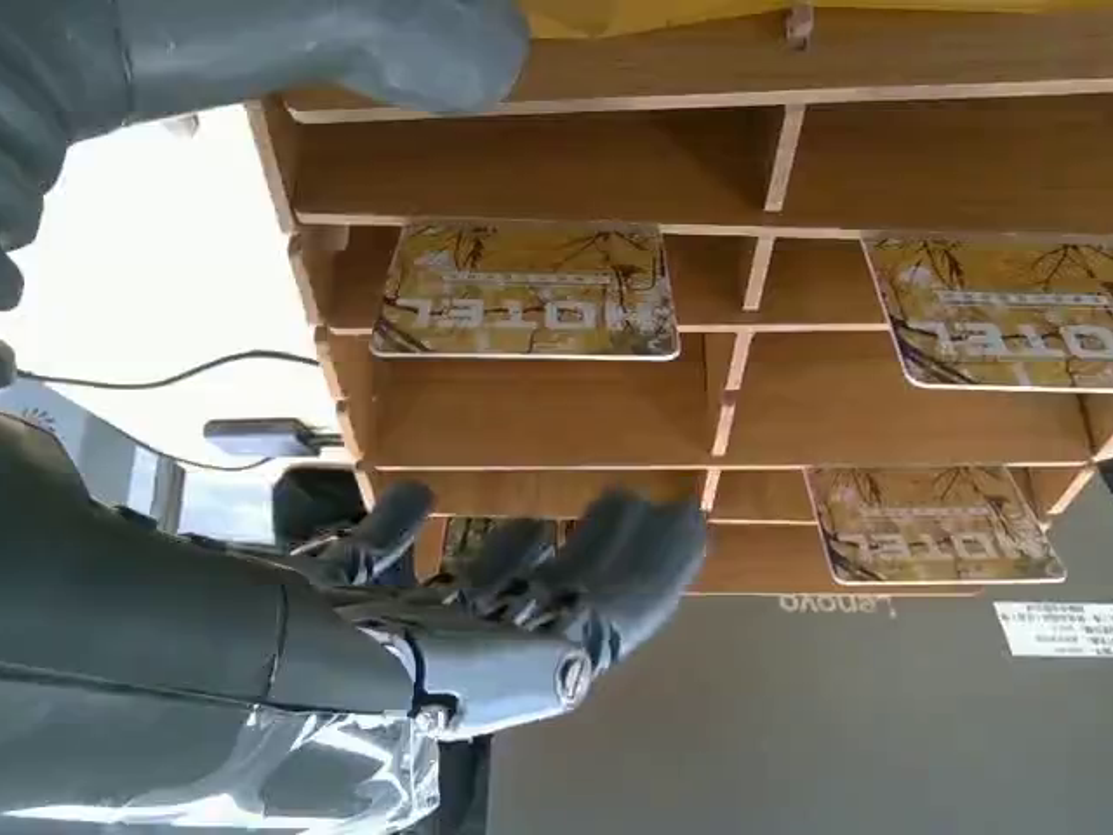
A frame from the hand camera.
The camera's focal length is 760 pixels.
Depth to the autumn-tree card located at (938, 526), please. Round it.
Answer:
19 cm
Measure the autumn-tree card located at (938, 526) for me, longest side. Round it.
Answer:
6 cm
